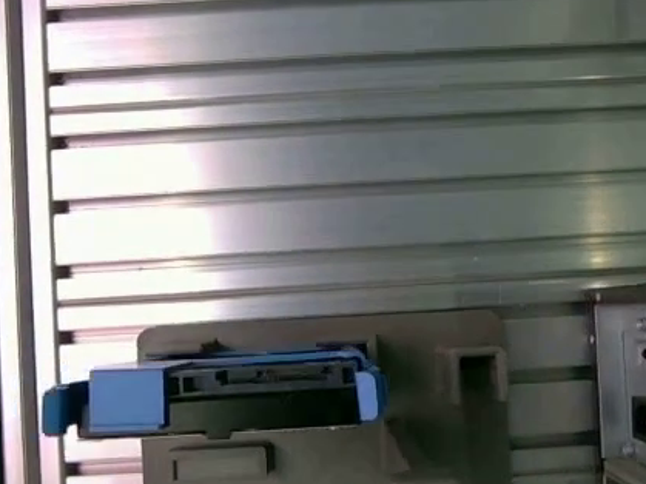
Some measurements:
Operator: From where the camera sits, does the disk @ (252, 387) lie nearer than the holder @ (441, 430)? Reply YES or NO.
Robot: YES
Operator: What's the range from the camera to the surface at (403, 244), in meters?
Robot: That's 0.372 m.
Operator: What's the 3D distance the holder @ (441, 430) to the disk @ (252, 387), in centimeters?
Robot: Estimated: 18.1 cm.
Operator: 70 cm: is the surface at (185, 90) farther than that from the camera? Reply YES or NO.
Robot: NO
